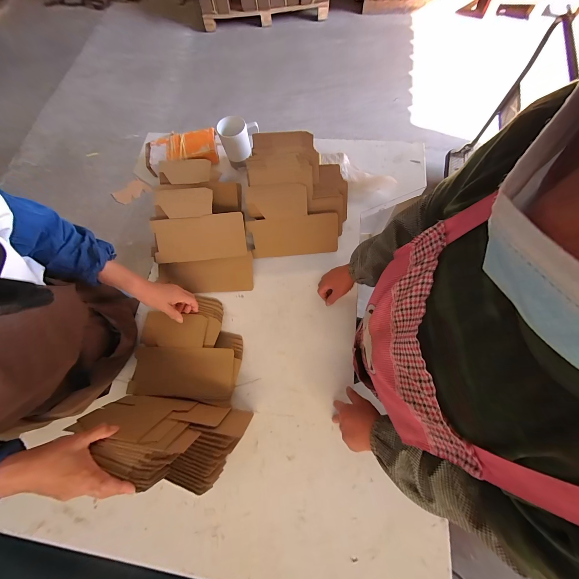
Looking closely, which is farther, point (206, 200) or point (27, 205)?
point (206, 200)

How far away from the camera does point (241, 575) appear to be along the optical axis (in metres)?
0.49

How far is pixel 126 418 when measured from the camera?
1.556 feet

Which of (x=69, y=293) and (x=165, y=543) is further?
(x=165, y=543)

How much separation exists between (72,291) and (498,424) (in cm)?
58.6

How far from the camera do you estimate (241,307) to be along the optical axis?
0.68 metres

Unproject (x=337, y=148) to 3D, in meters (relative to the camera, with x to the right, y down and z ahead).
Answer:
(0.166, -0.484, 0.842)

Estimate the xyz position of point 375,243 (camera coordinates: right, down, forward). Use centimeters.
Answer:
(18.0, -9.6, 51.3)

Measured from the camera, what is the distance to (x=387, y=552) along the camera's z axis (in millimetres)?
486

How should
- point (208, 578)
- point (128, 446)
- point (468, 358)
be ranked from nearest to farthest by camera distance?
point (468, 358)
point (128, 446)
point (208, 578)

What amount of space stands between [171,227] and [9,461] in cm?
51.4

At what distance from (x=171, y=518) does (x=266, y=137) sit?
95.2 centimetres

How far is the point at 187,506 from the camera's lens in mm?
539

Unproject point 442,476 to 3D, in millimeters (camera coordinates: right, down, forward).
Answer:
(221, 270, 354)

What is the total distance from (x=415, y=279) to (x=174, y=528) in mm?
694

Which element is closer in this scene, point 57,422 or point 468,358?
point 468,358

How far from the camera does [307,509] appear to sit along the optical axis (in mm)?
521

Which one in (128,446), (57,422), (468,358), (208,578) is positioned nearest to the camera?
(468,358)

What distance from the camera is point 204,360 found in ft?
1.97

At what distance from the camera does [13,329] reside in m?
0.36

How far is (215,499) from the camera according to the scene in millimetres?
541

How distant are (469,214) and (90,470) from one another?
2.012ft

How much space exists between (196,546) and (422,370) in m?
0.61
